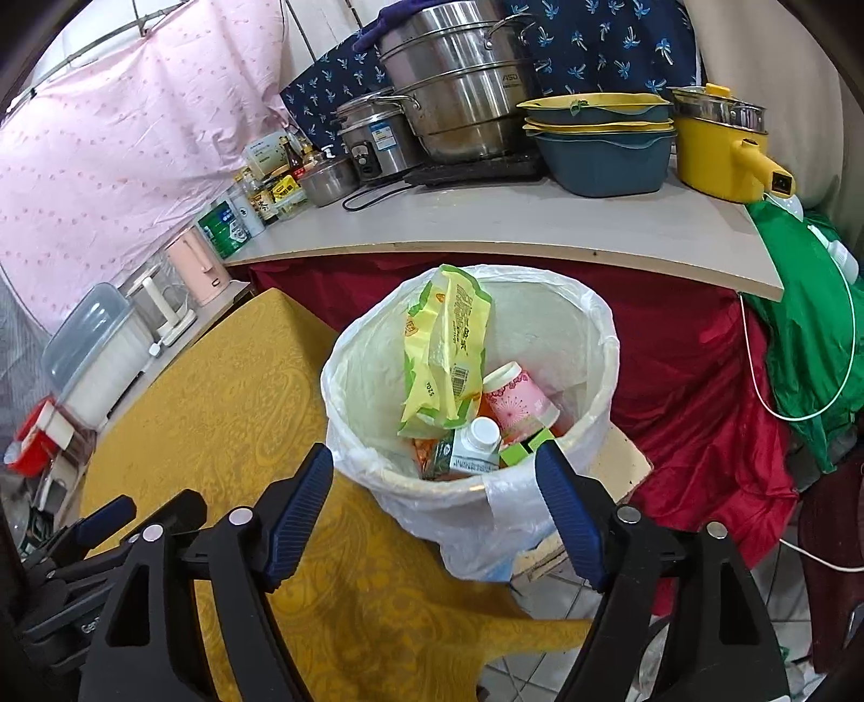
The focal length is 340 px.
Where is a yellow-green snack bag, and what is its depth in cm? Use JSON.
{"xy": [446, 346], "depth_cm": 28.1}
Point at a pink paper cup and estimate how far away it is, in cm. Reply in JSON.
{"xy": [519, 403], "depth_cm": 37.1}
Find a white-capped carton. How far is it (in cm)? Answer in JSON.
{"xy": [470, 449], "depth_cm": 28.2}
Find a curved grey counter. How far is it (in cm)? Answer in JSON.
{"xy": [486, 222], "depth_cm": 41.4}
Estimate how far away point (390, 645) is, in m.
0.145
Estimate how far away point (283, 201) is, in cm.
90.5
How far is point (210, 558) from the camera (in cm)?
5.4
